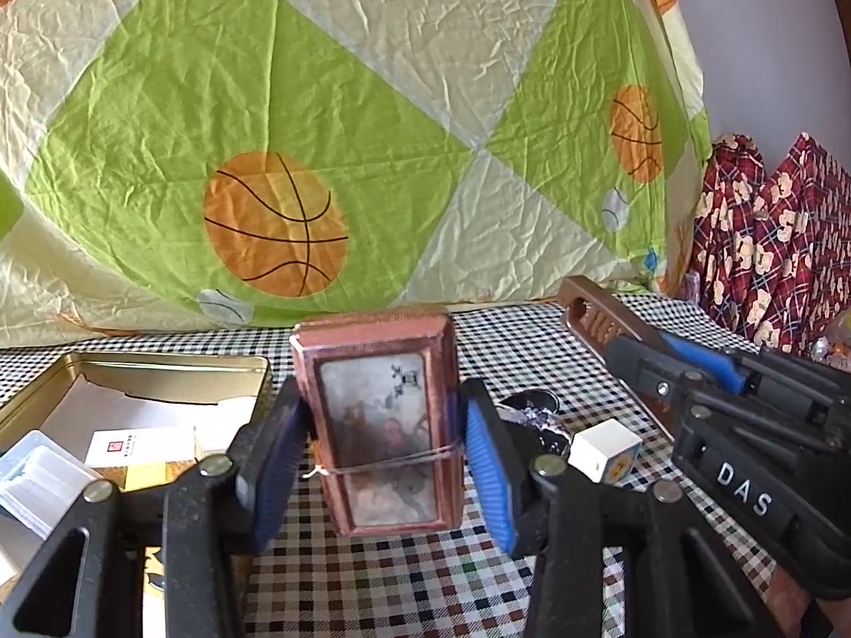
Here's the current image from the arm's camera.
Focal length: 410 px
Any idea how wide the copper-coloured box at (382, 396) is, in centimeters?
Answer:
4.1 cm
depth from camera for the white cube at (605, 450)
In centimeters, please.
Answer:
It's 20.5 cm away.
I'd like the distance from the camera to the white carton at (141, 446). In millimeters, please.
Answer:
Looks like 208 mm.
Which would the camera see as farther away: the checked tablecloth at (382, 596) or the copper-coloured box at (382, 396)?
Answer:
The checked tablecloth, by depth.
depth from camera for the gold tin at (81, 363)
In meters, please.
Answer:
Its depth is about 0.283 m.
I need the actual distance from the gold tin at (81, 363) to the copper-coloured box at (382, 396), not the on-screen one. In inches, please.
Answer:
Estimated: 12.7 in.
